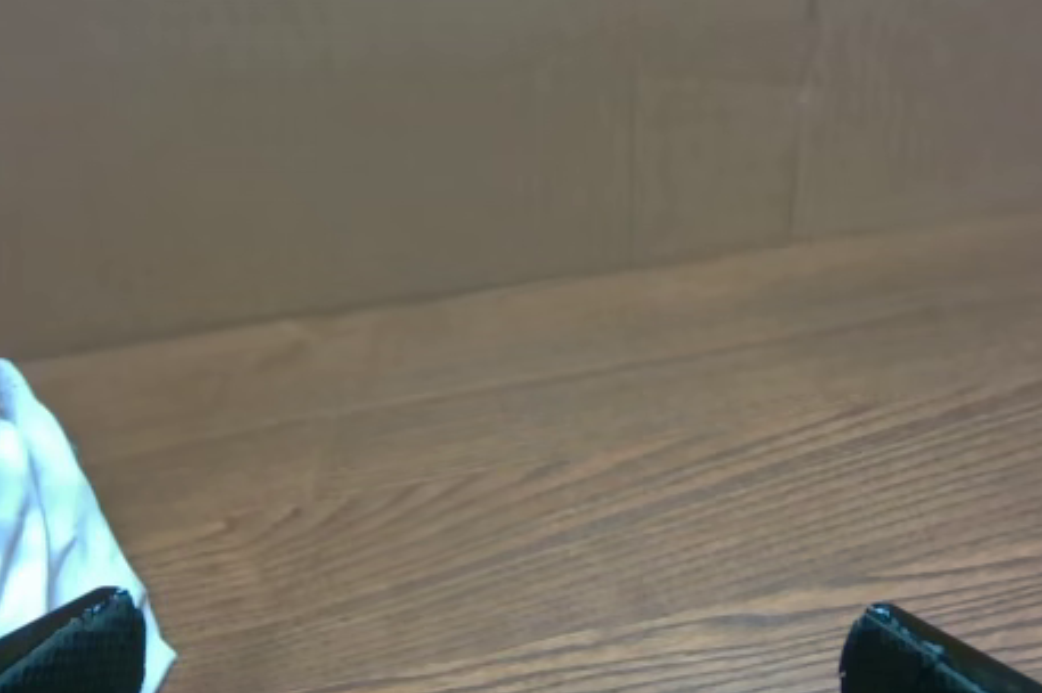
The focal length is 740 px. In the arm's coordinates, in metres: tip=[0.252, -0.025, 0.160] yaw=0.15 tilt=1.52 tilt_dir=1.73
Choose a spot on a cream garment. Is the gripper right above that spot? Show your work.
Cream garment: pixel (7, 536)
Going straight down, the gripper lands: below the picture
Gap right in the picture ≈ -0.209 m
Gap up in the picture ≈ 0.160 m
Picture right, in the arm's axes = (cos(yaw), sin(yaw)) = (cos(0.15), sin(0.15)) = (0.989, 0.149)
Picture up, in the arm's axes = (-sin(yaw), cos(yaw)) = (-0.149, 0.989)
Move = gap right · picture right + gap up · picture up = -0.209 · (0.989, 0.149) + 0.160 · (-0.149, 0.989) = (-0.231, 0.127) m
Target = tip + move = (0.252, -0.025) + (-0.231, 0.127) = (0.021, 0.102) m
Length of the move = √((-0.231)² + 0.127²) = 0.264 m
Lined up (within 0.02 m)? 0.264 ≥ 0.02, so no
